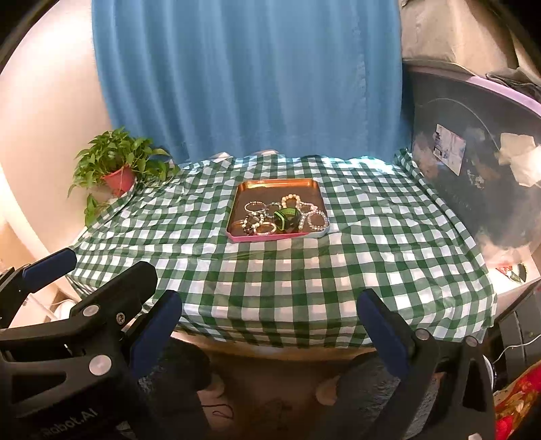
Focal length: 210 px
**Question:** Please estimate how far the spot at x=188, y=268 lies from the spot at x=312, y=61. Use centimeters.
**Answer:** 71.8 cm

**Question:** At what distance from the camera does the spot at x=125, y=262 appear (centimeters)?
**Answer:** It's about 47.0 cm away.

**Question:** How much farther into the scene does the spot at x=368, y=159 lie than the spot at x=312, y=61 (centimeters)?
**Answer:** Around 26.3 cm deeper.

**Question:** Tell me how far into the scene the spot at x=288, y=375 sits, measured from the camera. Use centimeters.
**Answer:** Close to 65.1 cm.

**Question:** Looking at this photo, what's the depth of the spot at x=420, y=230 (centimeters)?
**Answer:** It's roughly 44.5 cm from the lens.

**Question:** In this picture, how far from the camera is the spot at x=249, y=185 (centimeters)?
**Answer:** Looks like 66.8 cm.

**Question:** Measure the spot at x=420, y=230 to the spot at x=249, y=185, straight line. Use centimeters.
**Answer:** Approximately 53.3 cm.

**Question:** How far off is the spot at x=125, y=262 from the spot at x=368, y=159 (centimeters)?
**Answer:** About 94.1 cm apart.

